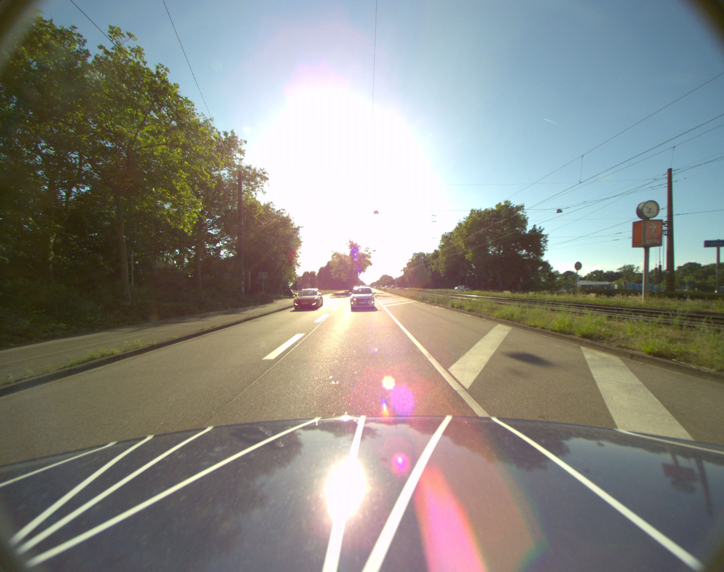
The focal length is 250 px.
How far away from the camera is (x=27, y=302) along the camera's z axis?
25.3 ft

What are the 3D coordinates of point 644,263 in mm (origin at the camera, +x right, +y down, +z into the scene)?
(14452, -1322, 13071)

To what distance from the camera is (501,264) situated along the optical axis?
5527 cm

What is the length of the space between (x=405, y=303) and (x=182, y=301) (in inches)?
581

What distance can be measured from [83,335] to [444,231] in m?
81.4

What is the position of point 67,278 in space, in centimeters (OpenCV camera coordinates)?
(-1994, -72, 1712)

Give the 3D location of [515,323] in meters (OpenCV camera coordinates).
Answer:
(4.96, 1.12, 8.30)

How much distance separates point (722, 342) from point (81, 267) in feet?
96.5

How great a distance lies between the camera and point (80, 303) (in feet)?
33.2

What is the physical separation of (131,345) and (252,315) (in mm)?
7414

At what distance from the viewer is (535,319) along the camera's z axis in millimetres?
8150

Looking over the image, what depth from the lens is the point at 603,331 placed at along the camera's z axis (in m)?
5.66

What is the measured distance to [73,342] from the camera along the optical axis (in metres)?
7.80

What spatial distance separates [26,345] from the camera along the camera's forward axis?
717cm

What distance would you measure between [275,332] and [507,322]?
330 inches

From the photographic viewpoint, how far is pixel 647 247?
12966 millimetres

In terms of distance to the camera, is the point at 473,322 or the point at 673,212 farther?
the point at 673,212

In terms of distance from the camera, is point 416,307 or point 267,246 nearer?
point 416,307

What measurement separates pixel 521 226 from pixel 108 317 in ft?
206

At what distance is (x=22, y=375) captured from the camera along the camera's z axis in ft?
16.1

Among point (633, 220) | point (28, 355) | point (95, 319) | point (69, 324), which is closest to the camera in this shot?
point (28, 355)

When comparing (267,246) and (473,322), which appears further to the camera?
(267,246)

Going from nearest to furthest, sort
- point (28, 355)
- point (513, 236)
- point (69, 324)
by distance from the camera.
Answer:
point (28, 355)
point (69, 324)
point (513, 236)
